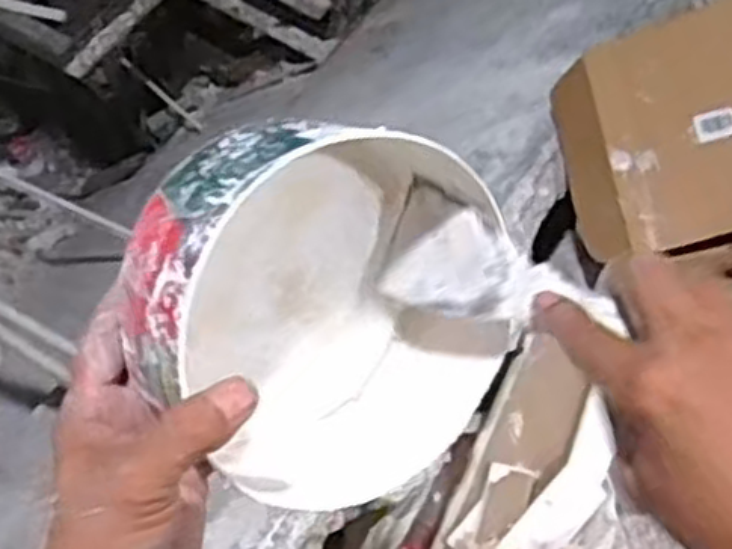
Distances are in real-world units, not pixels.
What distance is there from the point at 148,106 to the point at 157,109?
0.097 ft

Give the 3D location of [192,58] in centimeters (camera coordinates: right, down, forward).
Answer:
(-40.5, -50.6, 237.3)

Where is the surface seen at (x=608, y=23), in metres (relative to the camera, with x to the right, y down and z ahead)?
(0.314, -0.324, 1.307)

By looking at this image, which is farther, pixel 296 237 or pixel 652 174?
pixel 652 174

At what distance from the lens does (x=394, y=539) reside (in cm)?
101.7

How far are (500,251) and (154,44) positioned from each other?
2.030m

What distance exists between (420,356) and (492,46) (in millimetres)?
991

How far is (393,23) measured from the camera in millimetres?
1817

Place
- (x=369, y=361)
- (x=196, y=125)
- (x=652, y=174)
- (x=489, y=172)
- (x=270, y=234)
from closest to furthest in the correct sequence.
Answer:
(x=270, y=234) → (x=369, y=361) → (x=652, y=174) → (x=489, y=172) → (x=196, y=125)

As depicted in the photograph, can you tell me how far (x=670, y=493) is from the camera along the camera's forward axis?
367mm

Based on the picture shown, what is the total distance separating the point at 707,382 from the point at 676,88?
0.764 meters

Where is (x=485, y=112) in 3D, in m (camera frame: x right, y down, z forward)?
(0.156, -0.212, 1.328)

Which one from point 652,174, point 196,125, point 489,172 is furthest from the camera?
point 196,125

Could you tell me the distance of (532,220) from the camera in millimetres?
1135

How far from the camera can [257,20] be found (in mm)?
2083

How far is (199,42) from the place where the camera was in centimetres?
236.5

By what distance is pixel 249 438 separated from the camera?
20.29 inches

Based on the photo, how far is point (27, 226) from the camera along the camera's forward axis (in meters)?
2.472

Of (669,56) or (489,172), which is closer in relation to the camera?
(669,56)

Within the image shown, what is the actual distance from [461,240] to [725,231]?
622mm

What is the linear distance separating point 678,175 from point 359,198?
62.6 cm

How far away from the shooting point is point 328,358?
21.08 inches
